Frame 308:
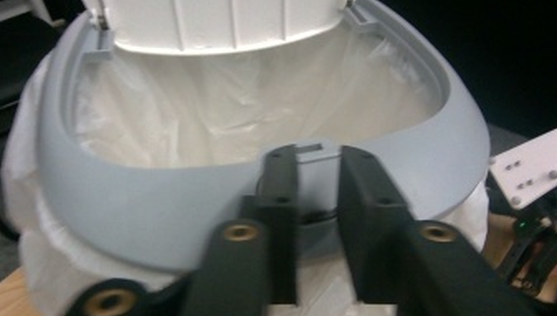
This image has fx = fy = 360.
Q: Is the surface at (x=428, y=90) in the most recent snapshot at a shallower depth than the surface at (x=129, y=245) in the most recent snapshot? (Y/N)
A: N.
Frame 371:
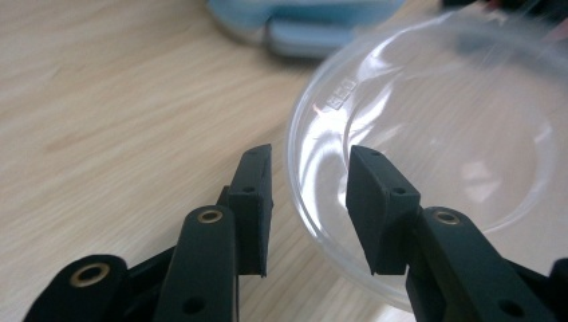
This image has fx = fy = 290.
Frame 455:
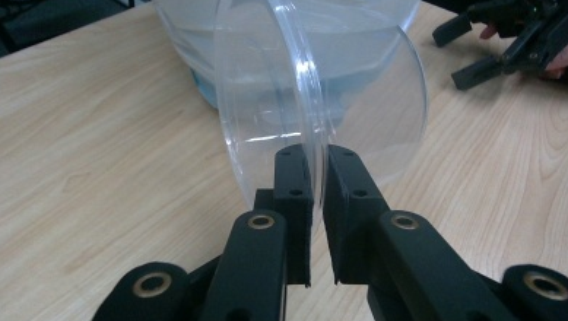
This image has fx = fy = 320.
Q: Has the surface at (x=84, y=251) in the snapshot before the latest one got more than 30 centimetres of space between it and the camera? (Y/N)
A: N.
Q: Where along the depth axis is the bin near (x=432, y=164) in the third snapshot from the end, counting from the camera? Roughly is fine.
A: About 13 centimetres from the camera.
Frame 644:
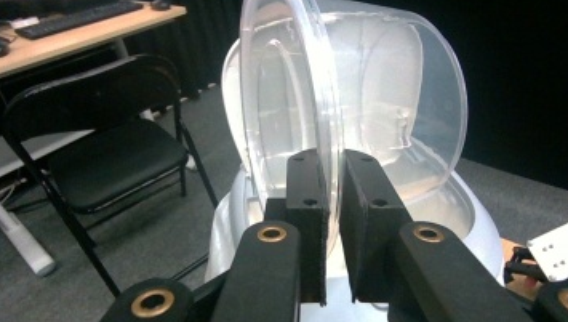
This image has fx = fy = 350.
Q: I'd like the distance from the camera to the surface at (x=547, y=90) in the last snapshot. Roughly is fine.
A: Looks like 109 centimetres.
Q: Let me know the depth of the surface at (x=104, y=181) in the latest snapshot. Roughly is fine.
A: It's 104 centimetres away.
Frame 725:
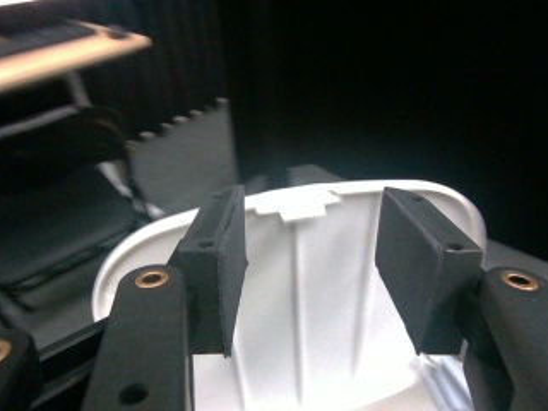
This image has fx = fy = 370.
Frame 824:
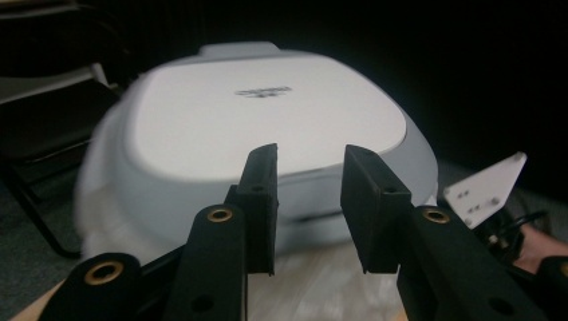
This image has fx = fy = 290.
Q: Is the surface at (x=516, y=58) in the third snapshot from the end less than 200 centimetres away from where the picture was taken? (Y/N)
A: Y.
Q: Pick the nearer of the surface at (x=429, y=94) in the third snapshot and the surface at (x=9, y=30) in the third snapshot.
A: I'd say the surface at (x=429, y=94) in the third snapshot.
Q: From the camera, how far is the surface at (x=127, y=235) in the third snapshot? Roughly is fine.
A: Looks like 21 centimetres.
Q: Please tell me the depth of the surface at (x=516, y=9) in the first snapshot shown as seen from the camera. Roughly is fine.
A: 103 centimetres, roughly.
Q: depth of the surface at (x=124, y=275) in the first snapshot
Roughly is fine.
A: Estimated at 10 centimetres.
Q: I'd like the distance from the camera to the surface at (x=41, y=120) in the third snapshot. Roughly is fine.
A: It's roughly 27 centimetres from the lens.
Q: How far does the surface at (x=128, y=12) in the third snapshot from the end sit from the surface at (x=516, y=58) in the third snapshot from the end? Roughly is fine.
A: approx 143 centimetres
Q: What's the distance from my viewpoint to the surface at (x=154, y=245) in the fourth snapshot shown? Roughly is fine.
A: Its depth is about 140 centimetres.
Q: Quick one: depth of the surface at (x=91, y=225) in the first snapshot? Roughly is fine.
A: 11 centimetres or so.
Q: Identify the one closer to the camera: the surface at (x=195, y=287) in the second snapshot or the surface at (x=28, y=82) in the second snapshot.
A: The surface at (x=195, y=287) in the second snapshot is in front.
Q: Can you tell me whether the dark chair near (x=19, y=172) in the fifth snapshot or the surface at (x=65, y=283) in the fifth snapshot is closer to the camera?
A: The dark chair near (x=19, y=172) in the fifth snapshot, I think.
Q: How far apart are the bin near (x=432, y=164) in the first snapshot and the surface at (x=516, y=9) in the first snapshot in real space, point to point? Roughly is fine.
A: Close to 118 centimetres.
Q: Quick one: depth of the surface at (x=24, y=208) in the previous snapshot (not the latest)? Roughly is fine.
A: Estimated at 104 centimetres.
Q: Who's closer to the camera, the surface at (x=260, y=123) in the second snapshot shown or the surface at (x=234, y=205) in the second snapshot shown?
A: The surface at (x=234, y=205) in the second snapshot shown is closer to the camera.
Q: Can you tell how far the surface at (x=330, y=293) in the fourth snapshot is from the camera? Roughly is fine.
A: Roughly 21 centimetres from the viewpoint.
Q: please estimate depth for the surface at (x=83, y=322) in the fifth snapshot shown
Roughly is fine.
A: Approximately 125 centimetres.
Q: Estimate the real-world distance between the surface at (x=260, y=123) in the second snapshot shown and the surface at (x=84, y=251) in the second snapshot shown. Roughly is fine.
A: The distance is about 12 centimetres.
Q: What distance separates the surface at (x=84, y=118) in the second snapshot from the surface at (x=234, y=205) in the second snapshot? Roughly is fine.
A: Estimated: 16 centimetres.
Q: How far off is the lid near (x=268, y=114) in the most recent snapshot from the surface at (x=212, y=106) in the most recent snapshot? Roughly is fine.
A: I'd say 4 centimetres.
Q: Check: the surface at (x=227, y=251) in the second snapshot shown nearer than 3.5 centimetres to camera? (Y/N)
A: N.
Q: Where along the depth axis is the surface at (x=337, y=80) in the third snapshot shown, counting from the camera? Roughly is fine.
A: It's roughly 19 centimetres from the lens.
